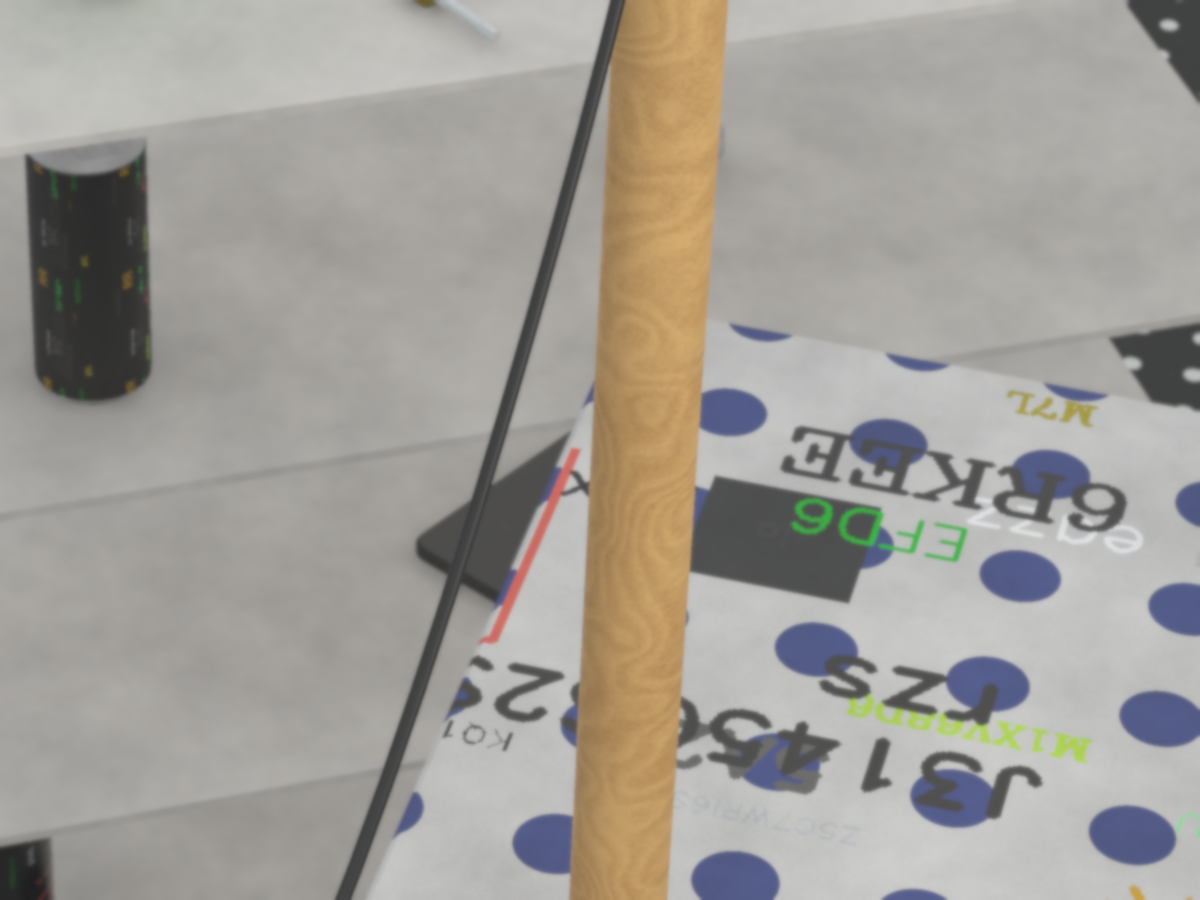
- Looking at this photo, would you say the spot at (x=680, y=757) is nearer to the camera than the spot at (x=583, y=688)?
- no
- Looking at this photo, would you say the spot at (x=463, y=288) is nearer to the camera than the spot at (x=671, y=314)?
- no
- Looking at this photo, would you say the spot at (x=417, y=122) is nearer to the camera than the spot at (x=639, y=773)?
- no
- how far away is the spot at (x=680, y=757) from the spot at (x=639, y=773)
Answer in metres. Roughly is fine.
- about 0.2 meters
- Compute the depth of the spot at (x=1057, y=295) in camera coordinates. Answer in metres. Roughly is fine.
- about 2.2 meters
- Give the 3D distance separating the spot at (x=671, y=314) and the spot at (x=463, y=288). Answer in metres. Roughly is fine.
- about 1.0 meters
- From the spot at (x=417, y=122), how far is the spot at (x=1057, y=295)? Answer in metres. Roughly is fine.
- about 0.3 meters
